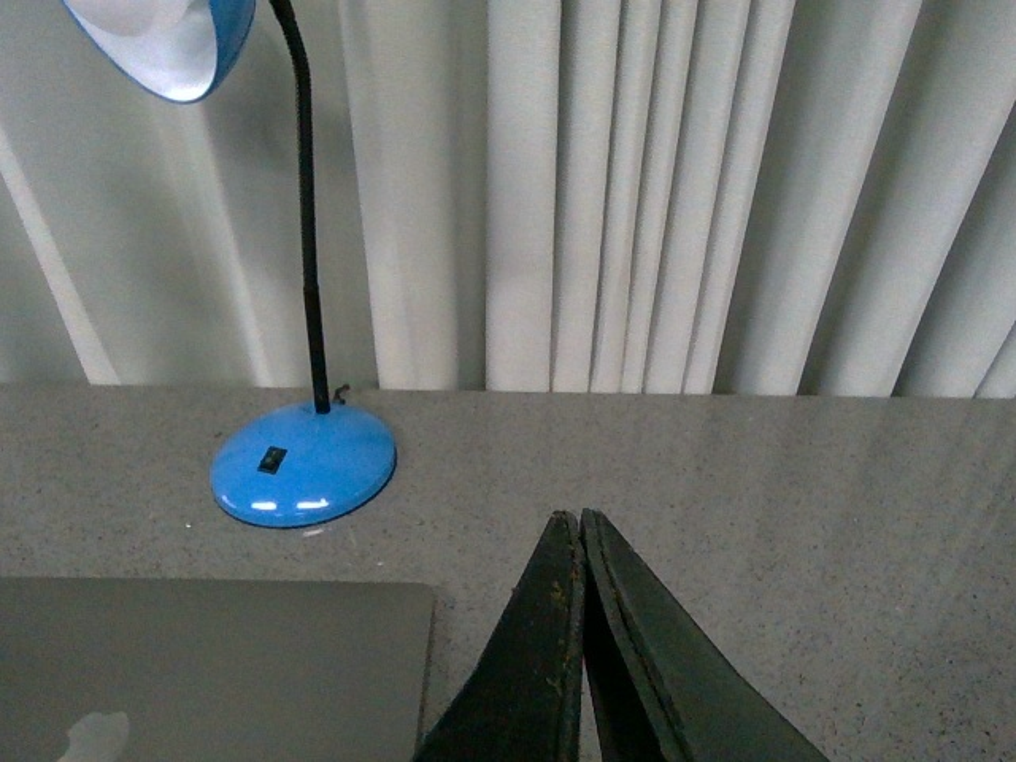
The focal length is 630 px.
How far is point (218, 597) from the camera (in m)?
0.38
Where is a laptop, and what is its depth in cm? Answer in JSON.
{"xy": [124, 670], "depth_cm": 34.0}
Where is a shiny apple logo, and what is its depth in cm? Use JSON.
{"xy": [97, 737], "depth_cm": 30.9}
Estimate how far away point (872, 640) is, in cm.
36.8
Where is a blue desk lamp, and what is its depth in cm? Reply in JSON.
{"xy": [308, 461], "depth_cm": 46.7}
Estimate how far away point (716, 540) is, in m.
0.43
